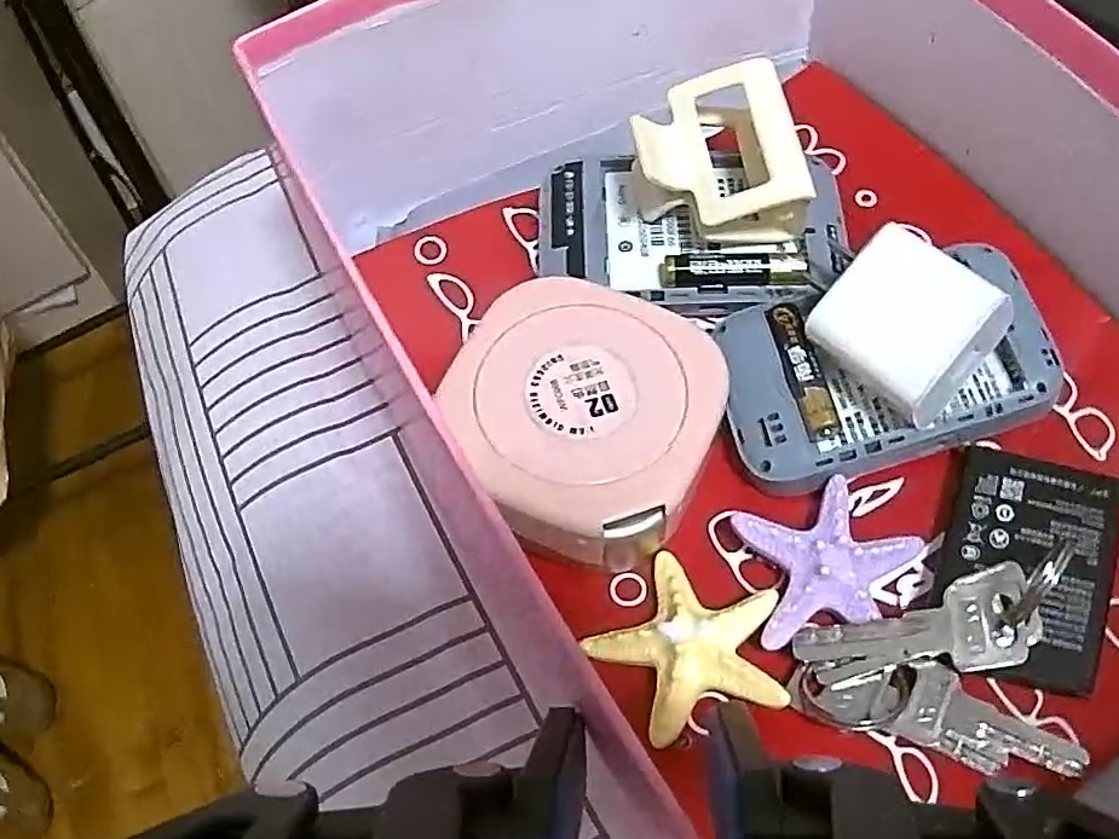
<question>Grasp planning: width of the white block?</question>
<answer>4.5 cm</answer>
<question>I want to know how far the black battery at pixel (1013, 508) is from the camera.</question>
<answer>23.2 cm</answer>
<question>How far off is the pink box from whoever took this picture?</question>
<answer>25.0 cm</answer>
